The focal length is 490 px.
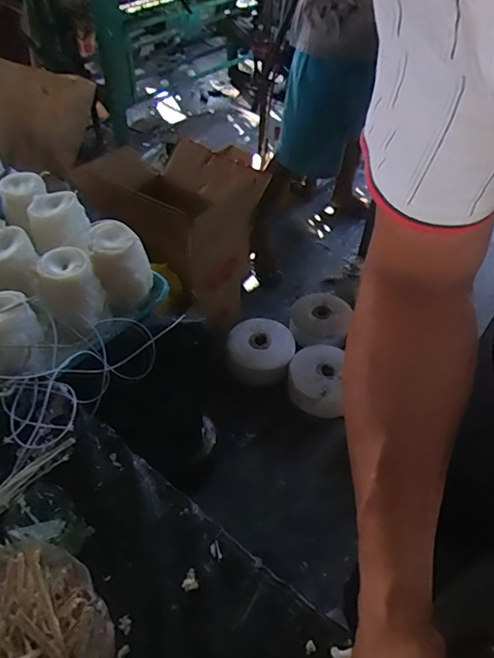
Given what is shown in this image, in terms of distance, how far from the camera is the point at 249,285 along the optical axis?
6.087 ft

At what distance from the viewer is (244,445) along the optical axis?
4.675 ft

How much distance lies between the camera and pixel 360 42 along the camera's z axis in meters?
1.386

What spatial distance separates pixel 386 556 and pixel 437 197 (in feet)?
0.737

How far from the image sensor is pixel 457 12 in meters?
0.209

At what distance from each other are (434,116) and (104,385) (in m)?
0.503

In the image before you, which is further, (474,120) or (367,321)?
(367,321)

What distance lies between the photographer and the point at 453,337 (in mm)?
353

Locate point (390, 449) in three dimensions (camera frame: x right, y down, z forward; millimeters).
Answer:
(99, 83, 337)

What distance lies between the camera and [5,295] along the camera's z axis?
55.8 cm

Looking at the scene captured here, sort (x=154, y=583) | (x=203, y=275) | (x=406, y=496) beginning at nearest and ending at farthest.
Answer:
(x=406, y=496) < (x=154, y=583) < (x=203, y=275)

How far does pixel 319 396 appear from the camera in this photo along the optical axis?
1.399 meters

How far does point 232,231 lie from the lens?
4.636ft

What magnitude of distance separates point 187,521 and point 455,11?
0.411 metres

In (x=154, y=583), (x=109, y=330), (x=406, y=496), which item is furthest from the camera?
(x=109, y=330)

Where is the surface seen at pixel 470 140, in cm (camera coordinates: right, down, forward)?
(11.8, -9.9, 25.7)

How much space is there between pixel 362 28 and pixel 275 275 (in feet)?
2.788

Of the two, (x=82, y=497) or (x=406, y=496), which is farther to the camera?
(x=82, y=497)

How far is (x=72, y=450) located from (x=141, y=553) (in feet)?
0.415

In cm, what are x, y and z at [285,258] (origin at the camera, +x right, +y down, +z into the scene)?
(15.4, -28.5, 196.8)

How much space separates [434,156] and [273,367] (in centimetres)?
126.0

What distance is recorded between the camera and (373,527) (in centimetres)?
32.4

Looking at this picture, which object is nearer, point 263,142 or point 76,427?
point 76,427
